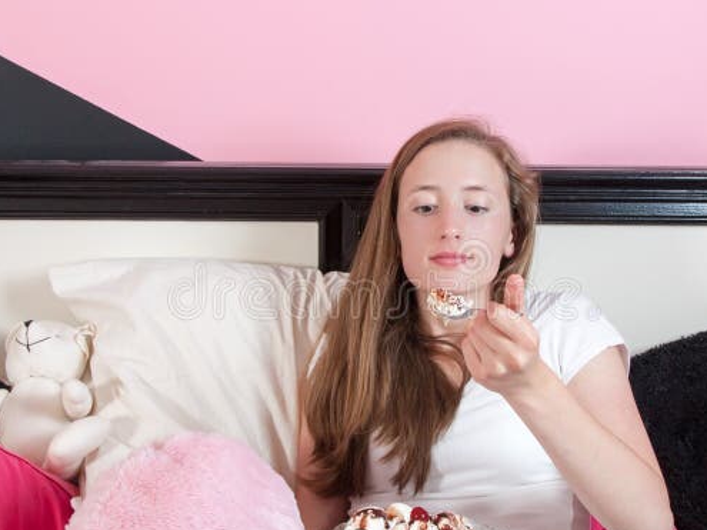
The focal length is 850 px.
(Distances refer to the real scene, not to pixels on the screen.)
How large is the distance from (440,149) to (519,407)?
486 millimetres

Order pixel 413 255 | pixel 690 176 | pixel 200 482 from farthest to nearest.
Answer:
1. pixel 690 176
2. pixel 413 255
3. pixel 200 482

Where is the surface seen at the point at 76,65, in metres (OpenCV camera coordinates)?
(-0.56, -0.40, 1.74)

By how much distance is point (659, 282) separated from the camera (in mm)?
1682

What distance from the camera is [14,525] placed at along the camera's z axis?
3.92ft

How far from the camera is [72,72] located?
174cm

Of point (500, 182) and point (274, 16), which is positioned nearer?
point (500, 182)

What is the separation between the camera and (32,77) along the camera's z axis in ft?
5.72

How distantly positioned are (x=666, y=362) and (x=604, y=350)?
31cm

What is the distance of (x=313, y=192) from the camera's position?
5.44ft

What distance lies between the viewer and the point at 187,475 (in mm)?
1132

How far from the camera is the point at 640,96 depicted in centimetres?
172

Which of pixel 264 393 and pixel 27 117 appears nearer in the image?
pixel 264 393

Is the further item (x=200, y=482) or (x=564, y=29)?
(x=564, y=29)

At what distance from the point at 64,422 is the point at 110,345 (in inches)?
5.9

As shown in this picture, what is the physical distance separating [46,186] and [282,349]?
1.90ft

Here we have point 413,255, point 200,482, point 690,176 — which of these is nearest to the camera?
point 200,482

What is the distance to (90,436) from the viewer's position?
4.45 ft

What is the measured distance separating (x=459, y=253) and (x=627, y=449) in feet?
1.21

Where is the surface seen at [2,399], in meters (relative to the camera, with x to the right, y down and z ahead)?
(-0.61, 0.23, 1.49)

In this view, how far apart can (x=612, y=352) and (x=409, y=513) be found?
0.48 meters

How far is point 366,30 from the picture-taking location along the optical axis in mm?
1714

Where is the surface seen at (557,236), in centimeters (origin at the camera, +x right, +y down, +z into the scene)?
(41, -6, 167)
